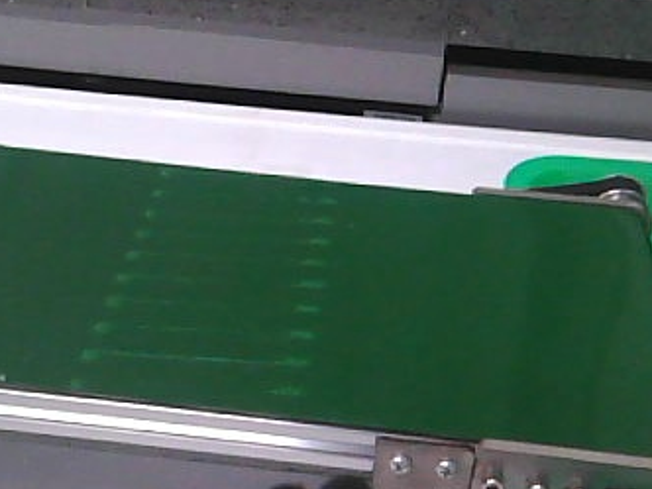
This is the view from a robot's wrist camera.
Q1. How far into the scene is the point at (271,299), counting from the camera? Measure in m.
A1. 0.377 metres

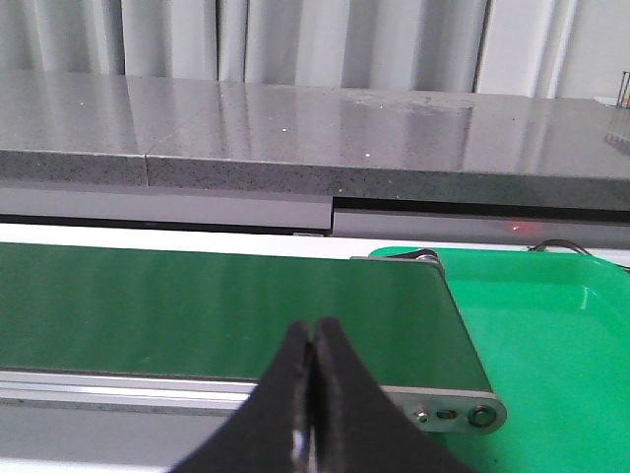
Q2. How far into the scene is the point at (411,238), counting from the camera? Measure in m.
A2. 0.624 metres

